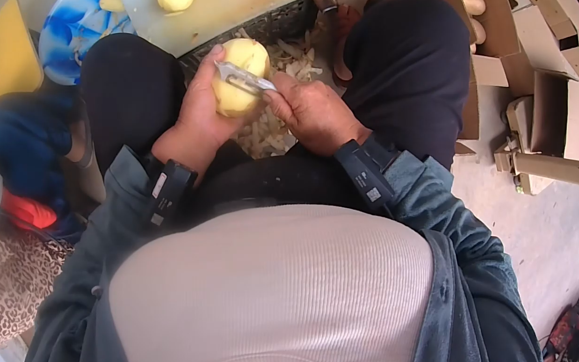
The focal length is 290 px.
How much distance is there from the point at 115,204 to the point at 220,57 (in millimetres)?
203

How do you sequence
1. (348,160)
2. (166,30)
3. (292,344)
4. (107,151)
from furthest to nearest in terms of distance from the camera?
(166,30), (107,151), (348,160), (292,344)

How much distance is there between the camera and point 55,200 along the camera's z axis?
457mm

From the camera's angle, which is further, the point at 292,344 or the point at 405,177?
the point at 405,177

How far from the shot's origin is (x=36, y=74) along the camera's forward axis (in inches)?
17.02

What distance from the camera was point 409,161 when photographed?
0.992ft

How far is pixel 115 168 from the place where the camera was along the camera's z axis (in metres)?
0.273

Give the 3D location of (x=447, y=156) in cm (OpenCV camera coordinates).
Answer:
(21.1, -3.5, 33.9)

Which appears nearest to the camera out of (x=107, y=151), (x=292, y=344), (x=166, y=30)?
(x=292, y=344)

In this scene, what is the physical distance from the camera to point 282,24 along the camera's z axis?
0.618 m

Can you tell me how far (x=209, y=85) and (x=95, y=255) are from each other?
0.229 meters

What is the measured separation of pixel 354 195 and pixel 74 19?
39.62 inches

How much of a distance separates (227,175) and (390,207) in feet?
0.580

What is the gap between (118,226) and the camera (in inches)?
9.83

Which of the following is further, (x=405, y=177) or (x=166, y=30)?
(x=166, y=30)

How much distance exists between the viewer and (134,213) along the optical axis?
265mm

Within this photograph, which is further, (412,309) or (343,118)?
(343,118)

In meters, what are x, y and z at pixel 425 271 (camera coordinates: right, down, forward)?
(0.092, 0.057, 0.169)

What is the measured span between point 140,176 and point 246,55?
0.609 ft

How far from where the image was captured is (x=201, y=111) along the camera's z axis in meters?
0.307

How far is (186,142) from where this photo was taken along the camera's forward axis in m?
0.299

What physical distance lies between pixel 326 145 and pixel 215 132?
126 millimetres

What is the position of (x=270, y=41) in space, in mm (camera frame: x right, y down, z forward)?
(-38, -360, 676)
